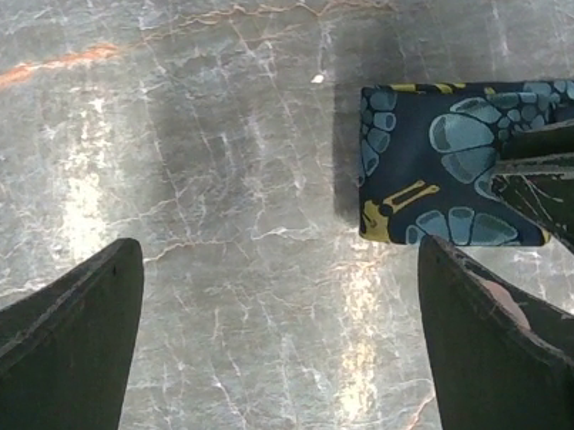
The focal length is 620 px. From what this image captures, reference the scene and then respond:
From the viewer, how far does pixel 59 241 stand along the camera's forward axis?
9.71 inches

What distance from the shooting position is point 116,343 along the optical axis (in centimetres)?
12.4

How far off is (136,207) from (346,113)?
0.094m

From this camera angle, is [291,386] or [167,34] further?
[291,386]

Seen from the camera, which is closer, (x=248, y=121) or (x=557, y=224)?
(x=557, y=224)

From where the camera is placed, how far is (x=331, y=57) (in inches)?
9.74

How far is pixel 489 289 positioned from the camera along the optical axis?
108 mm

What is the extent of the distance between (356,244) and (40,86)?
143mm

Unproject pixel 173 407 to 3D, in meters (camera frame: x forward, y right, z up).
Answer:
(0.268, -0.049, -0.082)

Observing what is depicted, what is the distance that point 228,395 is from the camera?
0.886 ft

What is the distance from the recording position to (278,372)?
0.271 m

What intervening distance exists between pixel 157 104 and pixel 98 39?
0.109 feet

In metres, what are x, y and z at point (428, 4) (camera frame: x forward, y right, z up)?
(0.249, 0.058, 0.087)

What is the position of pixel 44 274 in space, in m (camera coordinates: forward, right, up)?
(0.248, -0.097, -0.024)

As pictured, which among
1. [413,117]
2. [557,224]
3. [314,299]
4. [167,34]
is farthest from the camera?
[314,299]

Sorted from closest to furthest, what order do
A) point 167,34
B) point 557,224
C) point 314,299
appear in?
point 557,224
point 167,34
point 314,299

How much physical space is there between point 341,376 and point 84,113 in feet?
0.511

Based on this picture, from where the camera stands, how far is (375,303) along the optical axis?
271mm

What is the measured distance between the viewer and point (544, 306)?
101 millimetres

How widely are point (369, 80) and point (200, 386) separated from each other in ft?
0.485

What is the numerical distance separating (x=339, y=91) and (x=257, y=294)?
9.1 centimetres

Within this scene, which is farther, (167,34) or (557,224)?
(167,34)

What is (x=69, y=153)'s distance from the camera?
0.788 feet
